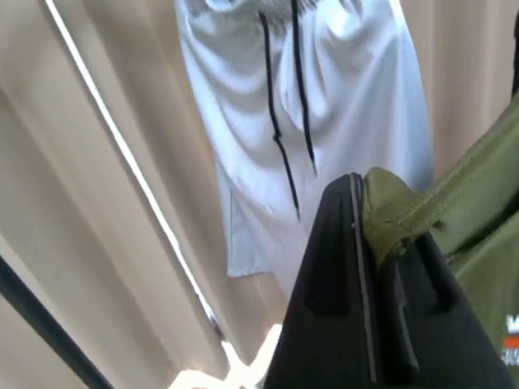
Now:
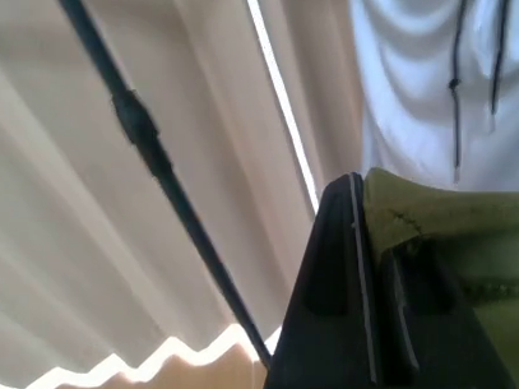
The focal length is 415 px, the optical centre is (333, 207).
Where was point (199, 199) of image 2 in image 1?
[44, 276]
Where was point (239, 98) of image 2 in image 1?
[78, 163]
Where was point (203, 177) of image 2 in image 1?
[46, 252]
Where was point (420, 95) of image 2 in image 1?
[256, 144]
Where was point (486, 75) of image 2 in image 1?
[300, 129]
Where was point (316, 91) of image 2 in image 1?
[164, 148]
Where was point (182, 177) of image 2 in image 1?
[20, 255]
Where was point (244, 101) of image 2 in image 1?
[84, 166]
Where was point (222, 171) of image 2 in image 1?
[69, 242]
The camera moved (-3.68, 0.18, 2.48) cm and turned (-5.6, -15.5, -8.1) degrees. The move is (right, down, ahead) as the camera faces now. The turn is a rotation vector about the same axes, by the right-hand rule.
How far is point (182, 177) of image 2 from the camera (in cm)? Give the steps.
Same point in image 1: (20, 255)
Lens distortion: too large to triangulate
Estimated depth ≈ 67.3 cm
